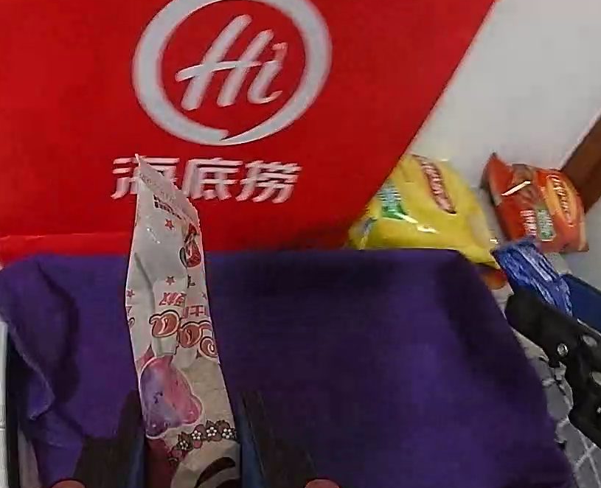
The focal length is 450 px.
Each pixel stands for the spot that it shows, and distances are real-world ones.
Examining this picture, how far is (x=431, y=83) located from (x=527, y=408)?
0.734 feet

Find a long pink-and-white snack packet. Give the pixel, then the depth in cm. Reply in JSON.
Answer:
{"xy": [178, 368], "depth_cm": 10.5}

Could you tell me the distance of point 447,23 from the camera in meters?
0.190

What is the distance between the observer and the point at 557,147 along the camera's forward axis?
0.547 metres

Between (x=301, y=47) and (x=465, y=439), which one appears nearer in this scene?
(x=301, y=47)

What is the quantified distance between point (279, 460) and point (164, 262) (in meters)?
0.060

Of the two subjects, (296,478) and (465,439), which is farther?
(465,439)

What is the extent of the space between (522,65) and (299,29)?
1.106 feet

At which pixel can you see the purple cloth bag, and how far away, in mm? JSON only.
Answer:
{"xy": [348, 354], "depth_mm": 288}

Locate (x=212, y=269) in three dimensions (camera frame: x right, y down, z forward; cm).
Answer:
(-5.2, 1.5, 26.2)

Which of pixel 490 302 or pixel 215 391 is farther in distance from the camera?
pixel 490 302

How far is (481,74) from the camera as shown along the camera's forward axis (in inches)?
15.47

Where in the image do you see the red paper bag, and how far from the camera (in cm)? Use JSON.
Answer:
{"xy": [200, 22], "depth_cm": 15.9}

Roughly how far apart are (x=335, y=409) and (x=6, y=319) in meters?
0.191

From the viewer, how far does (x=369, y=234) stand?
0.332 m

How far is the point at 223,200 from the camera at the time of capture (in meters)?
0.239

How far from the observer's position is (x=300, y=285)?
297 millimetres

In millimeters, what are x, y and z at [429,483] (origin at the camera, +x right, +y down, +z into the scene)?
(87, 141, 245)

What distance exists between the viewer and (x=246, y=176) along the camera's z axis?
23.2 centimetres

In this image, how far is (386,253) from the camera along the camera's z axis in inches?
12.78
